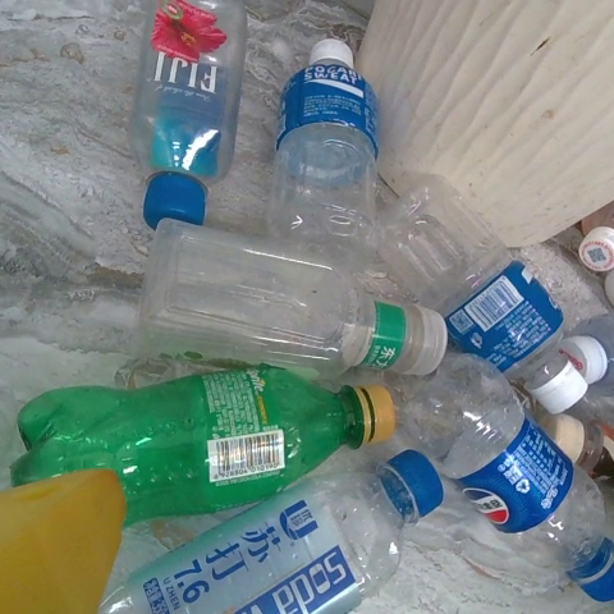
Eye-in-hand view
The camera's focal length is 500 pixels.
Operator: Which side of the frame, right or left, is free of the green Sprite bottle at (192, 441)?
A) right B) left
Robot: A)
Operator: Would denying that the Pepsi bottle at (512, 461) is to the right of the blue-labelled soda bottle at (269, 563) be a mistake?
A) yes B) no
Robot: A)
Operator: If something were placed exactly halfway between the Pepsi bottle at (512, 461) and the blue-labelled soda bottle at (269, 563), would it appear to the right of the Pepsi bottle at (512, 461)?
A) yes B) no
Robot: B)
Operator: If the picture loses rows of pixels from its bottom, does the blue-labelled soda bottle at (269, 563) outlast the Pepsi bottle at (512, 461)?
A) yes B) no
Robot: B)
